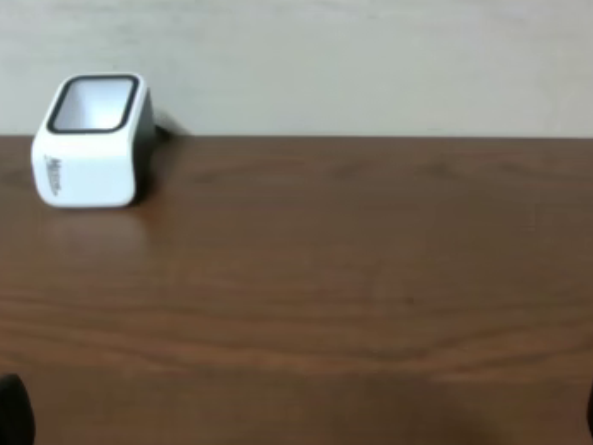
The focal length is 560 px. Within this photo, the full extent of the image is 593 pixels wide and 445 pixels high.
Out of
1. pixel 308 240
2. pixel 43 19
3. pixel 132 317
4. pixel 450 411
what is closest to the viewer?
pixel 450 411

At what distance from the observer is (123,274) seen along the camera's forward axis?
1.333 ft

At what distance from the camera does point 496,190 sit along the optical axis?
49.8 centimetres

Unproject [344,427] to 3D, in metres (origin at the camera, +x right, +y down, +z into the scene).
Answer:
(0.025, 0.106, 0.290)

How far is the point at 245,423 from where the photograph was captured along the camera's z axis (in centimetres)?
29.3

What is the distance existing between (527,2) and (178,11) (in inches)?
13.35

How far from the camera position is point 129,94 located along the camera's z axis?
1.653ft

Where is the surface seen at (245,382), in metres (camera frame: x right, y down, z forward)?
(-0.029, 0.091, 0.317)

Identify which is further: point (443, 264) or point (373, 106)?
point (373, 106)

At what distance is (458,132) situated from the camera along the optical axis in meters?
0.595

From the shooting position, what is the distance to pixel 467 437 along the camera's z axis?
0.281 metres

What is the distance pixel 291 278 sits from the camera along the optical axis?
0.398 m

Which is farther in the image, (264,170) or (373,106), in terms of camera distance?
(373,106)

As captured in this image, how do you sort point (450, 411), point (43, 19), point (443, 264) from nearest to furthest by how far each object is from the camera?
point (450, 411)
point (443, 264)
point (43, 19)

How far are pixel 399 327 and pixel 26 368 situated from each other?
0.748ft

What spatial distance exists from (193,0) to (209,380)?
387 millimetres

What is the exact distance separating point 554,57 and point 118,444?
0.516 meters

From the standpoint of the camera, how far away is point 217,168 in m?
0.551

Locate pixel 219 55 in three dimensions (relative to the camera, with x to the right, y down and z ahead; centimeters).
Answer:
(-7.9, -17.2, 57.2)

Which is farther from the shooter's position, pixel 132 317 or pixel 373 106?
pixel 373 106

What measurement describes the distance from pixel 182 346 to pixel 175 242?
0.119m

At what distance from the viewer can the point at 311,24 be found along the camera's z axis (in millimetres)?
548

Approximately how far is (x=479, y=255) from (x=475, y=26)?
0.823 ft
